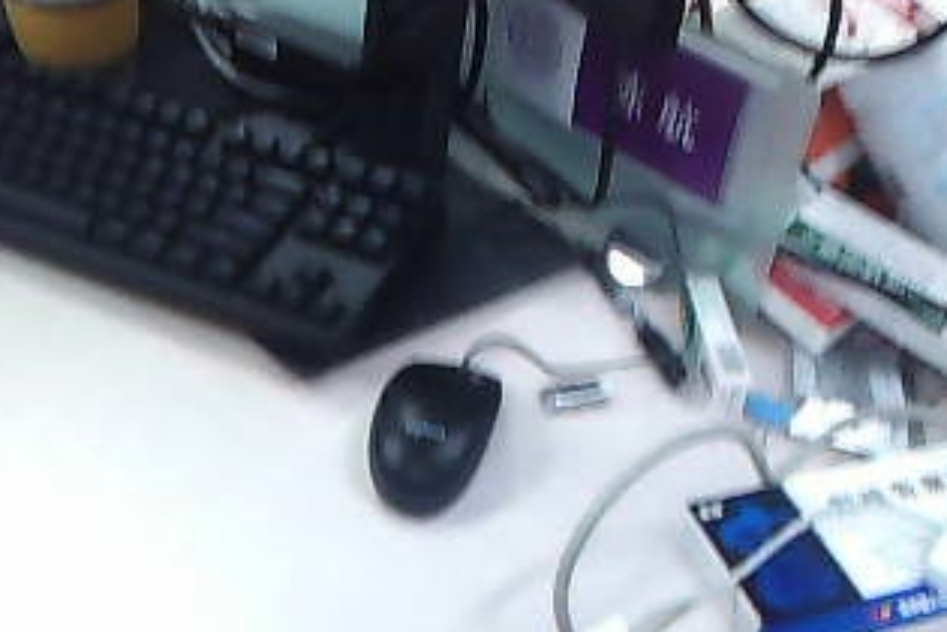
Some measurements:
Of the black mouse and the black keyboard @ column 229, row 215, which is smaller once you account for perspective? The black mouse.
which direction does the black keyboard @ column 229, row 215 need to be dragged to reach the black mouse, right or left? Right.
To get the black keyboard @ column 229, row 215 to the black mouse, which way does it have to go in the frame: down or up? Down.
